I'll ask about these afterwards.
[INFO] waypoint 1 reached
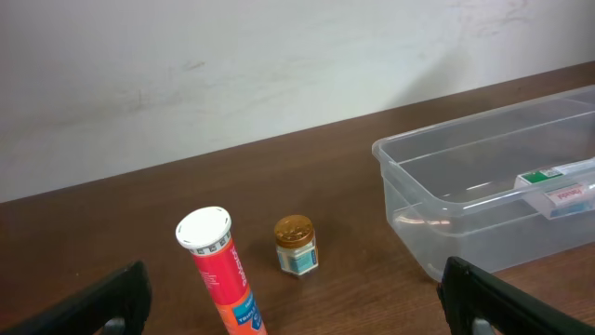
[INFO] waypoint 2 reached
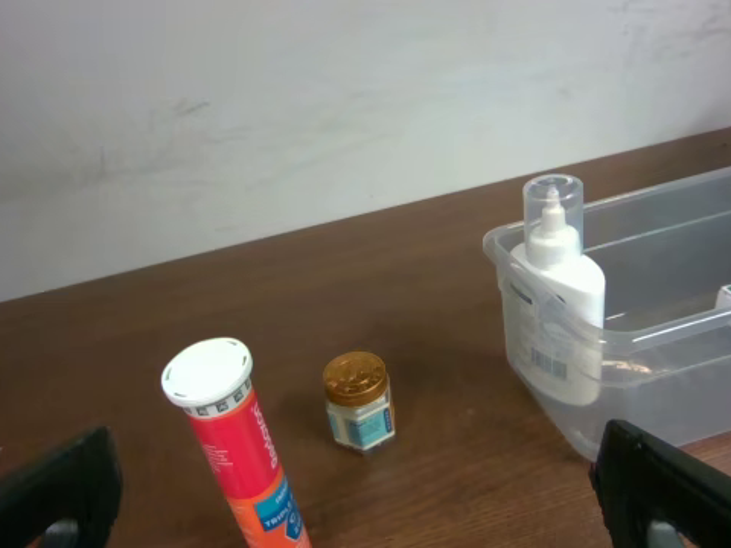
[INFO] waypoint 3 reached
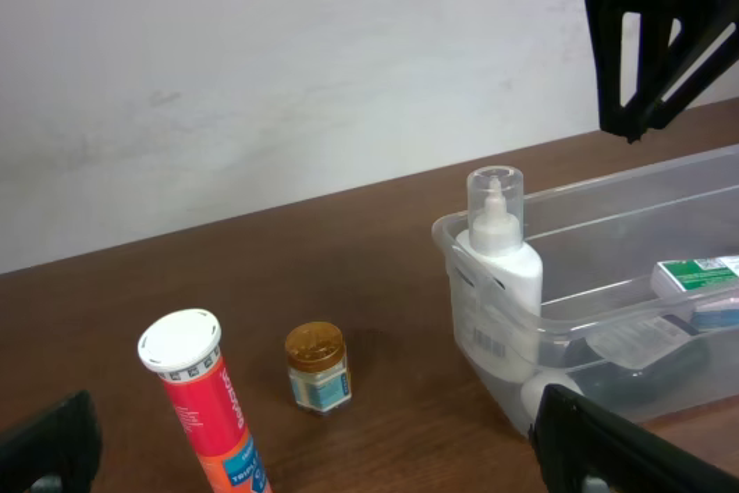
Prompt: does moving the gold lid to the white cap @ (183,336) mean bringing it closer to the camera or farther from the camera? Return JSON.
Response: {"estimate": "closer"}

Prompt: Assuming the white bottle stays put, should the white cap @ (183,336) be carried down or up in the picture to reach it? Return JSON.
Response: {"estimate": "up"}

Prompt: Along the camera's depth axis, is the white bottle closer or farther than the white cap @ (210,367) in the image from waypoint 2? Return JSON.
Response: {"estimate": "farther"}

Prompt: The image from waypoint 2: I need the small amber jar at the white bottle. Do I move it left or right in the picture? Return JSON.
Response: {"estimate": "right"}

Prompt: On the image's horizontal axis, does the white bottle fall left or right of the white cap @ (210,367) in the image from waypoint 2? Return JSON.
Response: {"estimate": "right"}

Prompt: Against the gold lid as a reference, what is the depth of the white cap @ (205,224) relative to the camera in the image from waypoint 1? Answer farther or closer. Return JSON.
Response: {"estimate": "closer"}

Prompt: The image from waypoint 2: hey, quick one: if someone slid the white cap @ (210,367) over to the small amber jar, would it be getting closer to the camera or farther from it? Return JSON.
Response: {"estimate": "farther"}

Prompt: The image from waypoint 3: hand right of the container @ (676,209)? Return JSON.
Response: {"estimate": false}

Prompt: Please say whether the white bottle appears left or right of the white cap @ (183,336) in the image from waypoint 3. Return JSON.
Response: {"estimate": "right"}

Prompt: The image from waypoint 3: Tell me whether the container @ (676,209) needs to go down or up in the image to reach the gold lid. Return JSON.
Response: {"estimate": "down"}

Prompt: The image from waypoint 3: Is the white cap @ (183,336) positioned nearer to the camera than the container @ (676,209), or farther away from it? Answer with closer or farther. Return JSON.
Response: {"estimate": "closer"}

